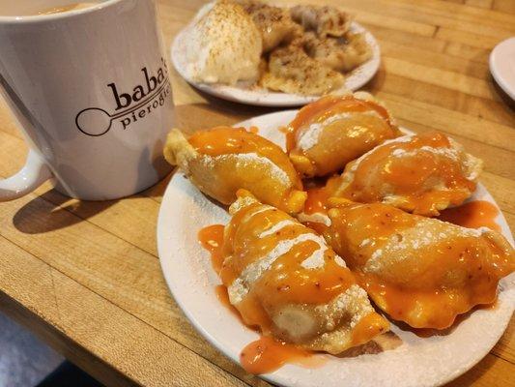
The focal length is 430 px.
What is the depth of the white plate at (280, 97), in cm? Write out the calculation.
Endpoints: (172, 65), (381, 59)
Real span ≈ 16.0 cm
Apparent span = sqrt((381 - 172)^2 + (65 - 59)^2) = 209 px
Distance from the camera = focal length * real span / apparent span = 430 * 16.0 / 209 = 32.9 cm
